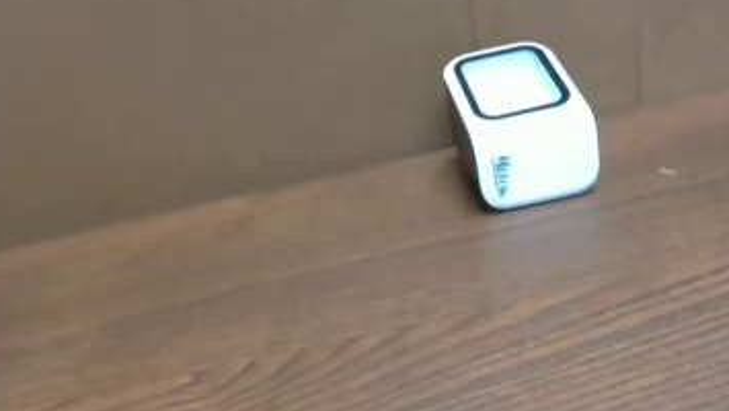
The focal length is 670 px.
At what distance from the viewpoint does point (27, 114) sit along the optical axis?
0.605 meters

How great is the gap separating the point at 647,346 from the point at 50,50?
526 millimetres

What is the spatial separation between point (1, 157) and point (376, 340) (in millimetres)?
437

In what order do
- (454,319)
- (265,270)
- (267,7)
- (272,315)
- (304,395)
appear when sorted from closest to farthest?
(304,395) → (454,319) → (272,315) → (265,270) → (267,7)

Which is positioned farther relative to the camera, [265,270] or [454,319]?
[265,270]

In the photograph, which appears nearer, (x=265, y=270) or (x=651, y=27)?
(x=265, y=270)

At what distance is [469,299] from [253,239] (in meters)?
0.203

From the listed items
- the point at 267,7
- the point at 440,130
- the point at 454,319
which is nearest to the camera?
the point at 454,319

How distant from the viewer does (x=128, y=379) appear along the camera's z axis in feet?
1.318

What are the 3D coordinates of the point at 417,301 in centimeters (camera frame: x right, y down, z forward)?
(3.3, 6.1, 42.3)

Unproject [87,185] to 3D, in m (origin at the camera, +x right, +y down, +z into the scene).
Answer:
(-0.269, -0.019, 0.639)

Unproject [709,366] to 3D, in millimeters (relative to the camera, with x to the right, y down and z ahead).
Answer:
(170, 80, 329)

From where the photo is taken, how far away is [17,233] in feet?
2.155

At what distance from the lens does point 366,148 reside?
0.642 m

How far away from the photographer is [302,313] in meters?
0.434

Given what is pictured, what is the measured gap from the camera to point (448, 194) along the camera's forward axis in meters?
0.551

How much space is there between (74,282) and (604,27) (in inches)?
19.89

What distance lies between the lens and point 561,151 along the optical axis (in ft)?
1.606

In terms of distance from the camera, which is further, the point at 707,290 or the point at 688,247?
the point at 688,247

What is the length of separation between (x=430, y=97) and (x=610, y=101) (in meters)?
0.171

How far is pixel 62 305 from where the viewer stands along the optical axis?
0.501 meters

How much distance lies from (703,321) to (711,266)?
0.181ft

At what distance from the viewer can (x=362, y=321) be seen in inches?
16.25
